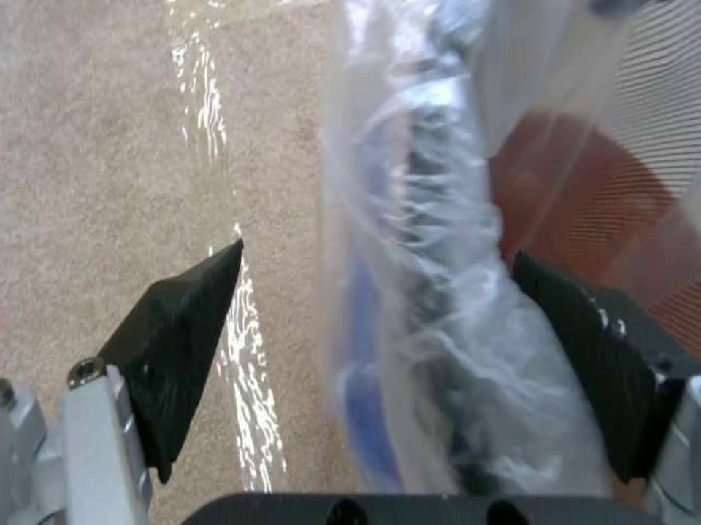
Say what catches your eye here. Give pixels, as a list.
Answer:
- lined bin wall (431, 291)

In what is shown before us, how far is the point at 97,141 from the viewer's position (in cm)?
36.1

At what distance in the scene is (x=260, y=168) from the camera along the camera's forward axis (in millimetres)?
364

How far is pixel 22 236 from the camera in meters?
0.332

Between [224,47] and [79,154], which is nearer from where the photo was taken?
[79,154]

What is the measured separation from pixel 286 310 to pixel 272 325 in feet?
0.052

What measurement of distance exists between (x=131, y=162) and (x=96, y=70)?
0.327 ft

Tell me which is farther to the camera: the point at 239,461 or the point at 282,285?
the point at 282,285

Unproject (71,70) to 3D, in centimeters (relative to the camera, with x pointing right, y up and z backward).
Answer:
(-30.0, 15.5, -37.9)

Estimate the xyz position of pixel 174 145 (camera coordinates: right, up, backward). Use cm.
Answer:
(-18.1, 9.1, -36.4)

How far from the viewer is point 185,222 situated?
0.344m

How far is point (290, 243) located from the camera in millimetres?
346

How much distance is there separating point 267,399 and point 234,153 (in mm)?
188

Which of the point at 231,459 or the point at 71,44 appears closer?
the point at 231,459

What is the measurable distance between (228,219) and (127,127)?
13.5 centimetres

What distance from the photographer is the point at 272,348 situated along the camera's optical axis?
0.321 meters

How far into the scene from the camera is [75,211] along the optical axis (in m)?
0.341

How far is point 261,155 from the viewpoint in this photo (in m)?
0.367
